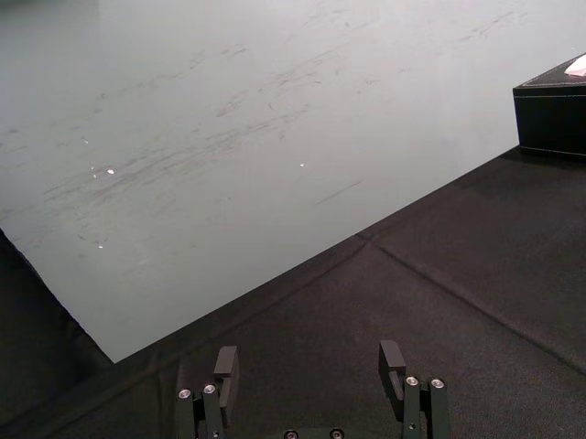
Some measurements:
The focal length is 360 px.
Operator: depth from camera for the surface at (338, 283)
Robot: 49.7 centimetres
Operator: The surface at (212, 31) and the surface at (532, 209): which of them is farther from the lens?
Robot: the surface at (212, 31)
Operator: What's the camera depth reading for the surface at (239, 316)?
Robot: 52.5 centimetres
